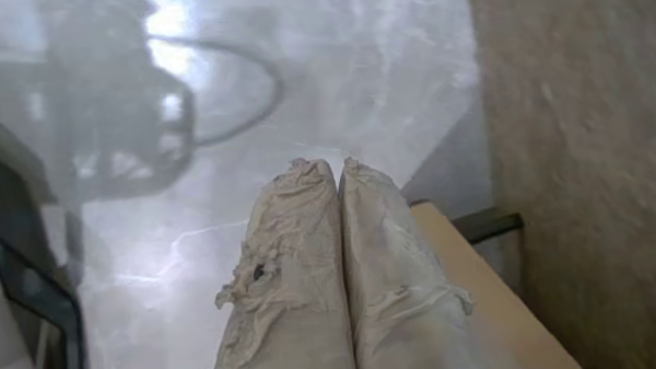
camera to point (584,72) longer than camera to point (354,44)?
no
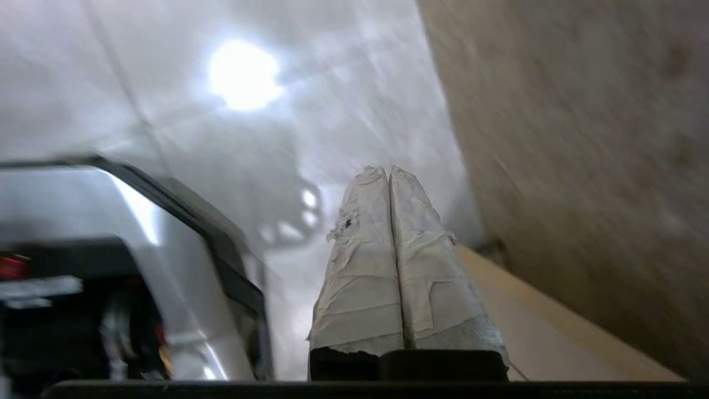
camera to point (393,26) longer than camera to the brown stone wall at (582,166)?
yes
